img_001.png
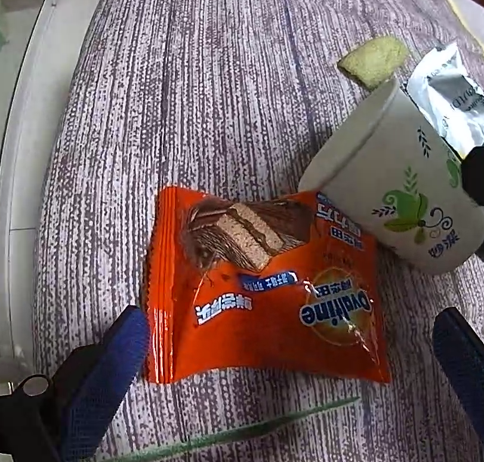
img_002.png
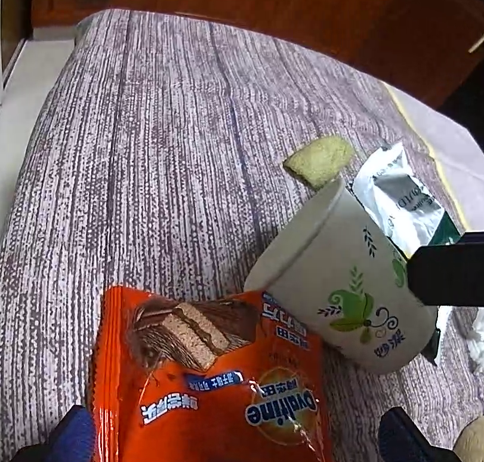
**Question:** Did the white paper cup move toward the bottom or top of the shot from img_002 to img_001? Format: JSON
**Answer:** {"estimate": "top"}

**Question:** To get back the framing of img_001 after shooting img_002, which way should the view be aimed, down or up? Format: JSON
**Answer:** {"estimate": "down"}

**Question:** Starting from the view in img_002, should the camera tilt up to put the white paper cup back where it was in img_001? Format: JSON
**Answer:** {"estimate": "no"}

